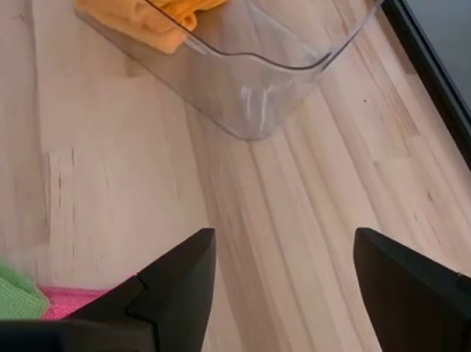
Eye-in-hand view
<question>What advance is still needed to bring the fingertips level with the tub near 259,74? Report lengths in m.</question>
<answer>0.282 metres</answer>
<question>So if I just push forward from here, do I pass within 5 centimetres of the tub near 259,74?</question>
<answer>yes</answer>
